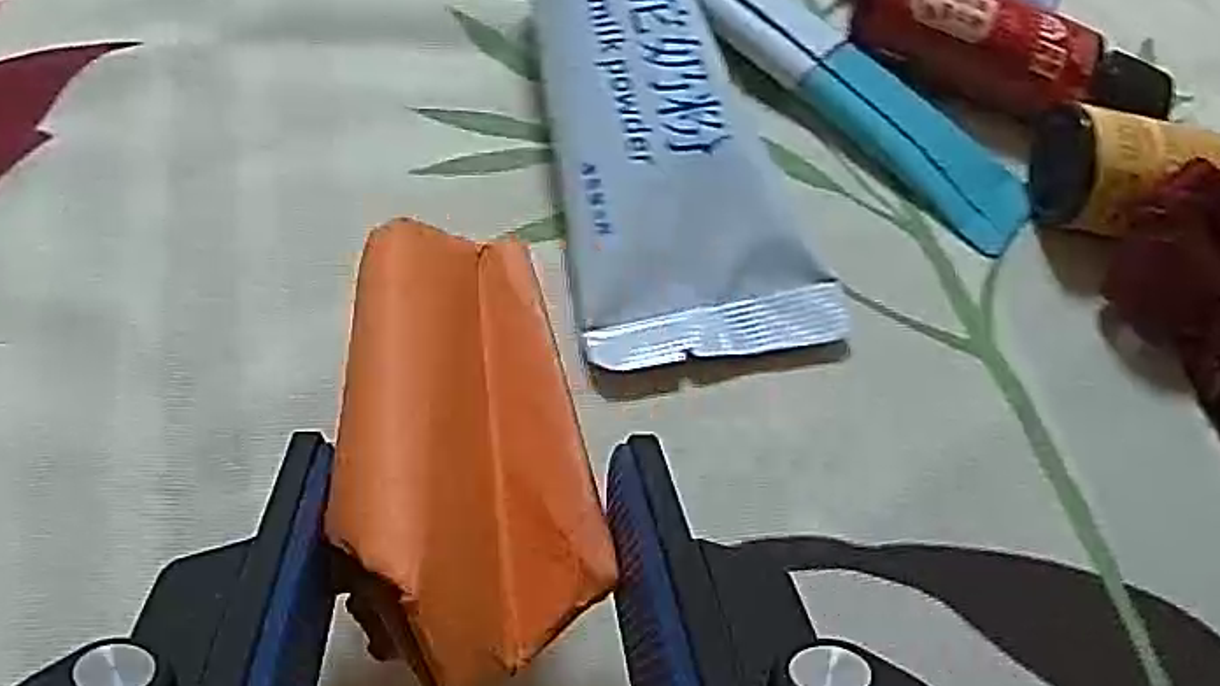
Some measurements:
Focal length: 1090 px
Prompt: To start with the leftmost of the two items in the image, which should the arm pick up, the silver milk powder sachet near x=659, y=107 or the red bottle near x=982, y=27?
Response: The silver milk powder sachet

Prompt: Suppose a coordinate system puts the silver milk powder sachet near x=659, y=107 at a higher x than the blue tube. Toward which image side, left or right, does x increase?
Response: Left

